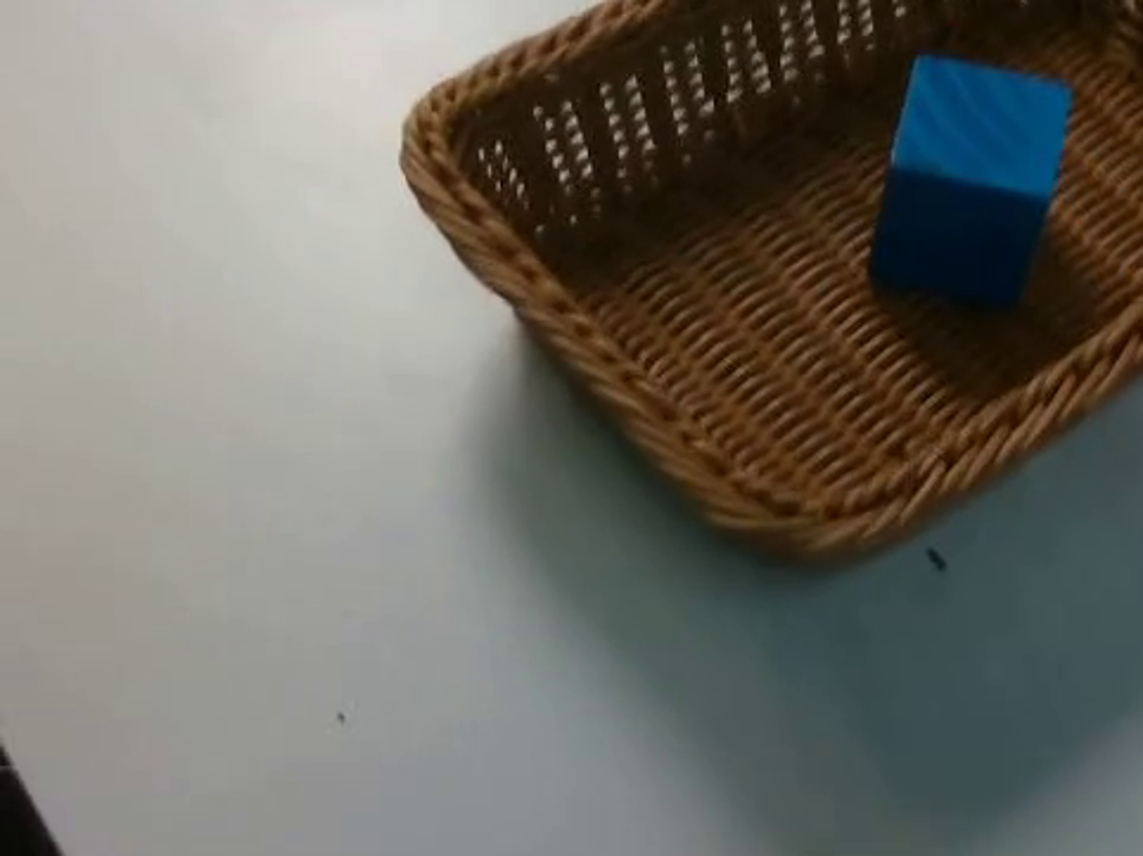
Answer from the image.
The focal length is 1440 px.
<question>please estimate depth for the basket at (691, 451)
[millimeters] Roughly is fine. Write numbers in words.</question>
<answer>Three hundred seventy-three millimetres.</answer>
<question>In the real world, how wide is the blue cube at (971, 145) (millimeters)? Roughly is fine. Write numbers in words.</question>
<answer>Forty-nine millimetres.</answer>
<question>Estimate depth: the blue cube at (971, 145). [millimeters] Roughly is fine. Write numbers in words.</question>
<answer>Four hundred thirty-seven millimetres.</answer>
